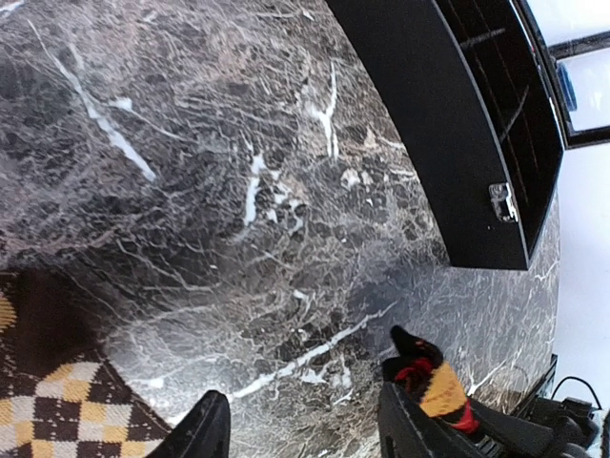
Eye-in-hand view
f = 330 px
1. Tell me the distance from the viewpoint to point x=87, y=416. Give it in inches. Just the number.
5
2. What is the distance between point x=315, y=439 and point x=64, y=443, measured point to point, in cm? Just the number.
16
